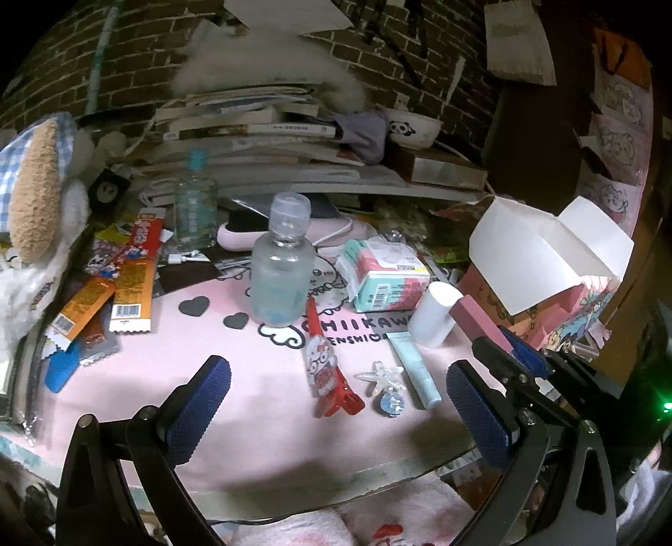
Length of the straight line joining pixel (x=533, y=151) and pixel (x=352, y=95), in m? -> About 0.555 meters
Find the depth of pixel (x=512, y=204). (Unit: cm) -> About 25.1 centimeters
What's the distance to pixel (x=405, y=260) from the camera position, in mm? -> About 244 millimeters
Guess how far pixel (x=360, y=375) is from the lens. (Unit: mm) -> About 192 millimeters
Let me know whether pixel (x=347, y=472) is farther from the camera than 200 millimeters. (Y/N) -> N
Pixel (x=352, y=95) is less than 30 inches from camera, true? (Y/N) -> Y
